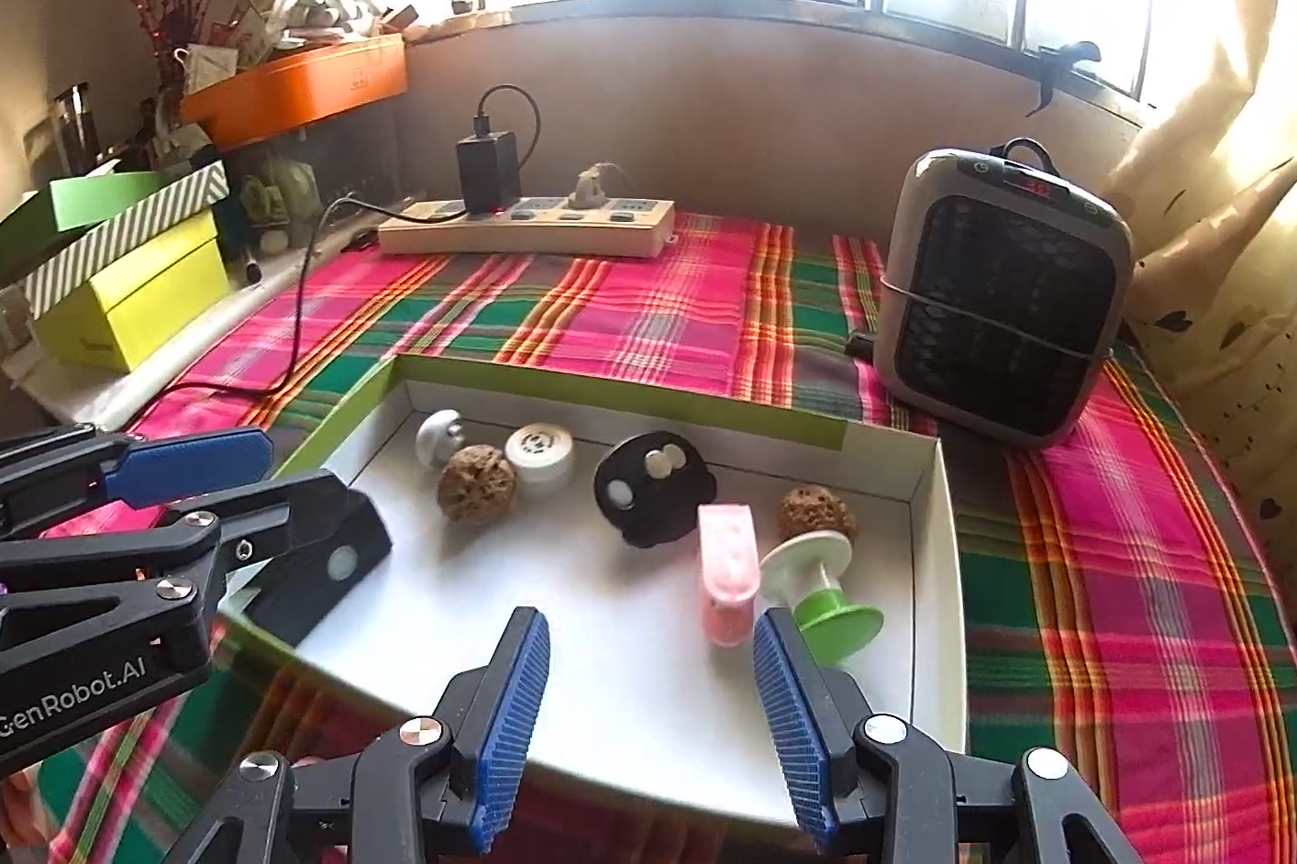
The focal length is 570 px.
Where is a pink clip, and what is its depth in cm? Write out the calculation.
Location: (729, 572)
Opposite edges: (700, 576), (760, 574)
Size in the image = √((760 - 700)² + (576 - 574)²) = 60 px
Real size ≈ 1.8 cm
Distance from the camera = focal length · real size / size in the image = 570 · 1.8 / 60 = 17.1 cm
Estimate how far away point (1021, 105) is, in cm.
34.2
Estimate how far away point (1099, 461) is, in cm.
24.4
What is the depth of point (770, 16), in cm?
38.1
